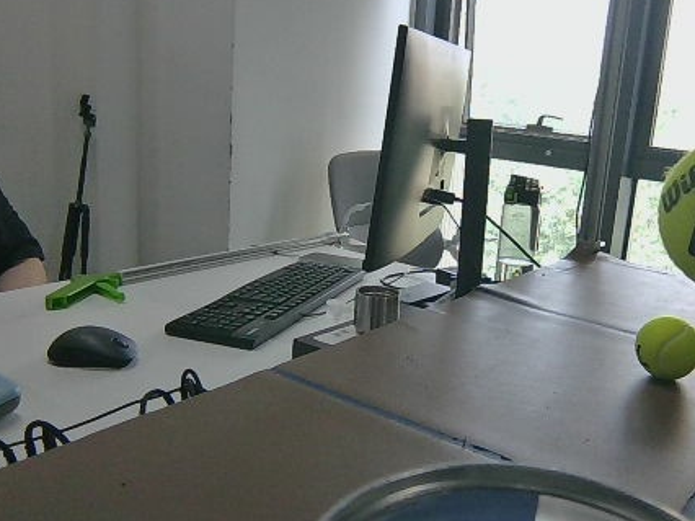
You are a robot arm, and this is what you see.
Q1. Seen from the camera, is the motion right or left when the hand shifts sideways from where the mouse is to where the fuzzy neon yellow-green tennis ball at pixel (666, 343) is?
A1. Right

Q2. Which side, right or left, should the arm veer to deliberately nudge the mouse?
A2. Left

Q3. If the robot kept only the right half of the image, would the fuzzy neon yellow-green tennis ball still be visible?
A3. Yes

